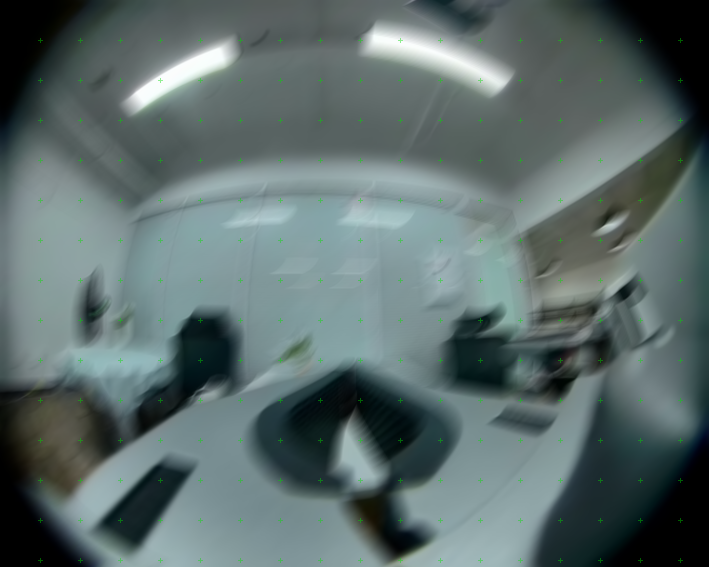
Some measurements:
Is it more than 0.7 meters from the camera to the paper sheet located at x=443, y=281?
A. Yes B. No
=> A
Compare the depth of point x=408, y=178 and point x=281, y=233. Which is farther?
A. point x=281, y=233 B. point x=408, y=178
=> B
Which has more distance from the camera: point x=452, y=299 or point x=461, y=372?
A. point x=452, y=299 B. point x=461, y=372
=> A
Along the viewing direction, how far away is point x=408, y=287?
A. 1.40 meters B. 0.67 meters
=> A
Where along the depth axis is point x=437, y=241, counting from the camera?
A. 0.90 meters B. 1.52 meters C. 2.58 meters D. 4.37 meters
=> B
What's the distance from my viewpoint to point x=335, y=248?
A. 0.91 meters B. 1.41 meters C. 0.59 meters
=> B
